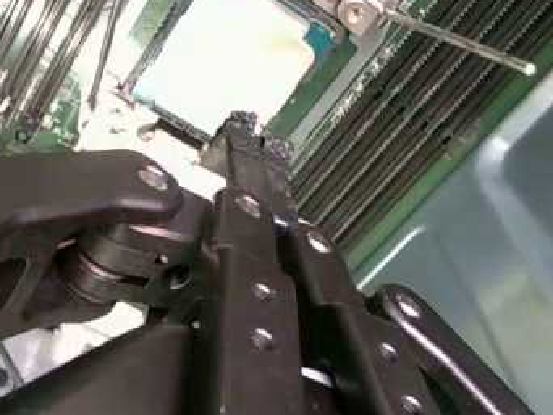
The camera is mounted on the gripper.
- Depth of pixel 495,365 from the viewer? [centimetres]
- 18.6 cm.
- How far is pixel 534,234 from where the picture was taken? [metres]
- 0.200 m.
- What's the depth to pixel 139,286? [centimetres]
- 10.9 cm.
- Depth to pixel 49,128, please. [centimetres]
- 22.1 cm.
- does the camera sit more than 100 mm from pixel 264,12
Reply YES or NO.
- YES.
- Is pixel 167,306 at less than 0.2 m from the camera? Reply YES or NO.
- YES.
